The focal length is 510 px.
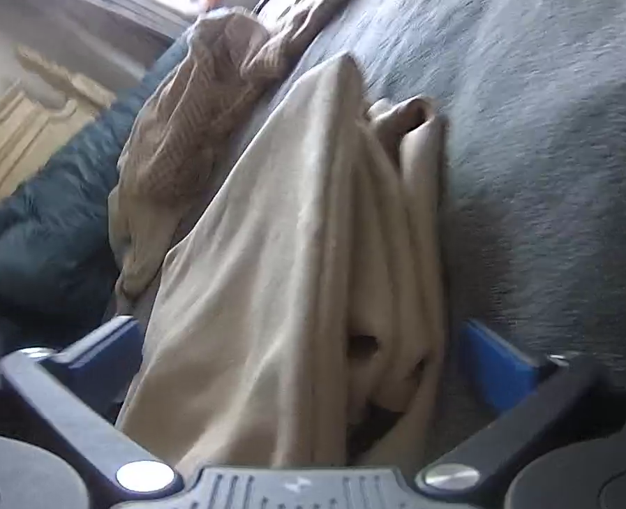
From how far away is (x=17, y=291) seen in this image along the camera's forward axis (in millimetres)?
985

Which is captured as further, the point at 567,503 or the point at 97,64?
the point at 97,64

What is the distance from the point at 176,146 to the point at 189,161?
0.030 metres

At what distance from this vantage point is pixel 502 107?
194 millimetres

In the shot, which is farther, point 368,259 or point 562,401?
point 368,259

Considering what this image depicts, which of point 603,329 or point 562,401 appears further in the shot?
point 603,329

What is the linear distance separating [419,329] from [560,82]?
0.340 ft

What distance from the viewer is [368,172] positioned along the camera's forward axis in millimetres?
179

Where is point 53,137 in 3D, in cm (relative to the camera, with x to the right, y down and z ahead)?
(-98.7, -42.7, 177.6)

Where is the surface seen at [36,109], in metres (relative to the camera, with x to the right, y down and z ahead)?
(-1.095, -0.553, 1.803)

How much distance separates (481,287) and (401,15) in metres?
0.278

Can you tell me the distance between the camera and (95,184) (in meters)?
1.162

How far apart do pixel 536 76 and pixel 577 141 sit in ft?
0.156

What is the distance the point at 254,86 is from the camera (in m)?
0.697

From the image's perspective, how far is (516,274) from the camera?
14.9 centimetres

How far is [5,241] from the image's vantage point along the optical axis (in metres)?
1.080

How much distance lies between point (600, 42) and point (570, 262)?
85mm

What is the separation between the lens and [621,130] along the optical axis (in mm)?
132

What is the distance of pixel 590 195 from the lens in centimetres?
13.4

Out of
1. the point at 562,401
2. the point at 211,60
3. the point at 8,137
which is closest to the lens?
the point at 562,401

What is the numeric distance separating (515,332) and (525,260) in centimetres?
2.3

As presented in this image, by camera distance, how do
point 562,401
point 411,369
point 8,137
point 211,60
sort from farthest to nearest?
point 8,137 → point 211,60 → point 411,369 → point 562,401

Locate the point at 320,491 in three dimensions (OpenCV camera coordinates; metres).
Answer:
(0.001, 0.028, 0.058)
